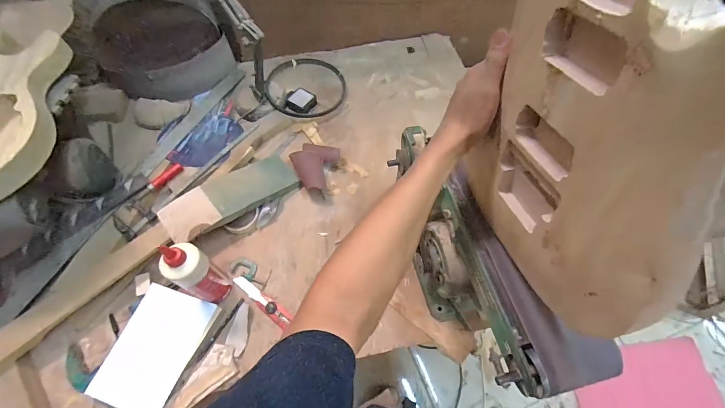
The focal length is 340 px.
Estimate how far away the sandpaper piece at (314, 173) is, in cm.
84.1
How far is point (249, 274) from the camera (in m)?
0.737
